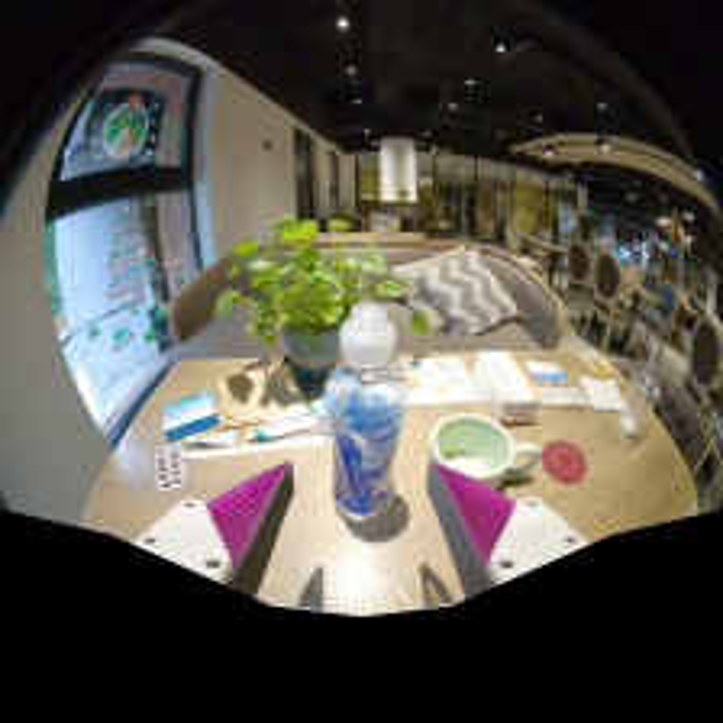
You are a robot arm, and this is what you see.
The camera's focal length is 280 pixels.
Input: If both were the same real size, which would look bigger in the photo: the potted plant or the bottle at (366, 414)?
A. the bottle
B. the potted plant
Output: A
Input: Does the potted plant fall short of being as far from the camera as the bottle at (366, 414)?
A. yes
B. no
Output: B
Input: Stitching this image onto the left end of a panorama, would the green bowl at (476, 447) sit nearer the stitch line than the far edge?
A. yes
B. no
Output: A
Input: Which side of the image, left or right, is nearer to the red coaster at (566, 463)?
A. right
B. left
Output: A
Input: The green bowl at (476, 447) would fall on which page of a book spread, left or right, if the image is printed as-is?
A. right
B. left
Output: A
